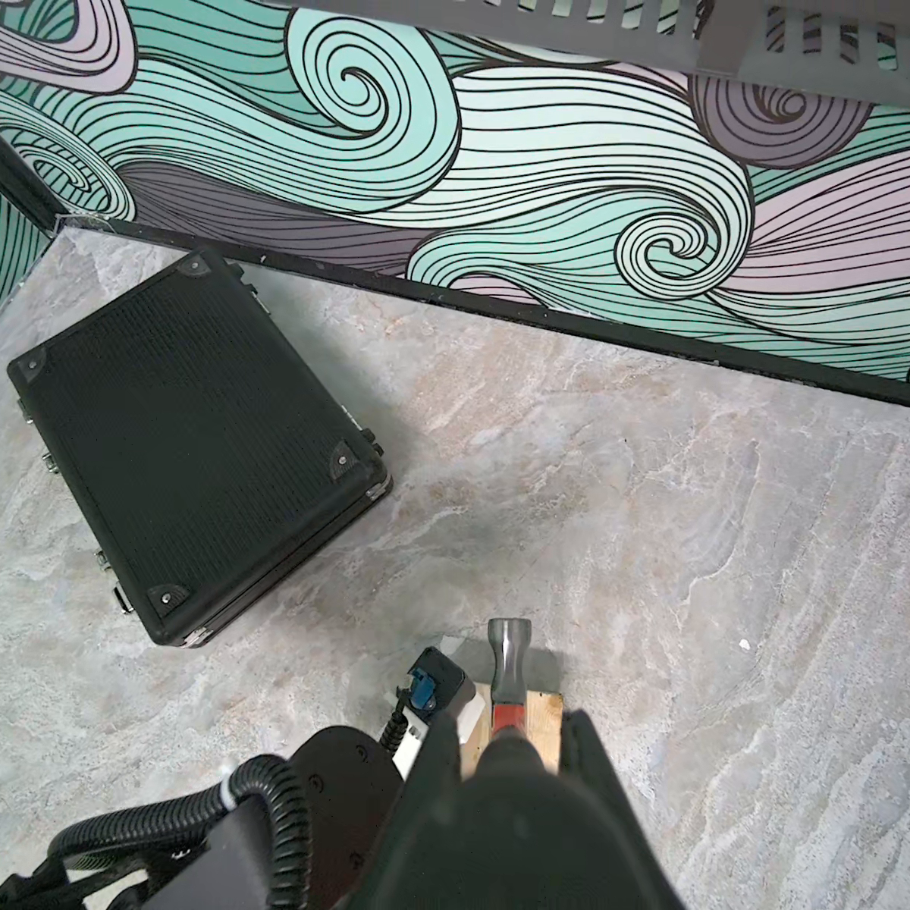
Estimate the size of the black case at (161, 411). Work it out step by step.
Real size ~ 30.0 cm
Edge pixels: (86, 317), (288, 571)
Size in the image = sqrt((288 - 86)**2 + (571 - 317)**2) = 325 px
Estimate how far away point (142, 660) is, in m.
0.425
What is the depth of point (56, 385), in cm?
44.9
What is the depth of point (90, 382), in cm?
45.2
